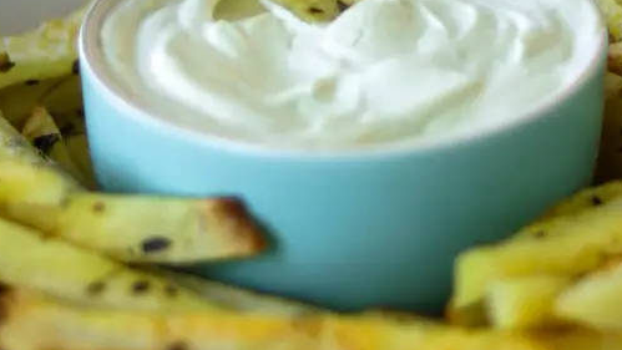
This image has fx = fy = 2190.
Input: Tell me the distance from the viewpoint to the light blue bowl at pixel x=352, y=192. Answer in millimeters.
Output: 377 mm
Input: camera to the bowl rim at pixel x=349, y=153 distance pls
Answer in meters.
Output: 0.375 m
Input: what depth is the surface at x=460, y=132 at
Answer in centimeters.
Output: 38.3 cm
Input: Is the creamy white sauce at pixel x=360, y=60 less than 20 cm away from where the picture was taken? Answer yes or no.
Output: no
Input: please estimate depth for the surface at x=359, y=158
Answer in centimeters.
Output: 37.4 cm
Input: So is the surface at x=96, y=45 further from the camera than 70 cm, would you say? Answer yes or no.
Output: no
